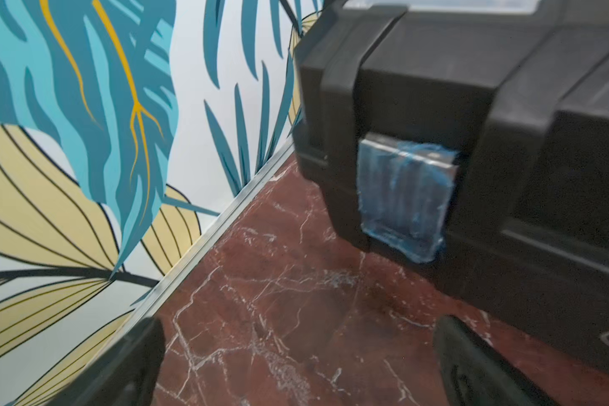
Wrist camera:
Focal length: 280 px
Question: gripper to the black toolbox at column 563, row 93 move?? left right up down fwd back
Use cm.
Answer: Right: 8.4 cm, up: 6.7 cm, forward: 2.7 cm.

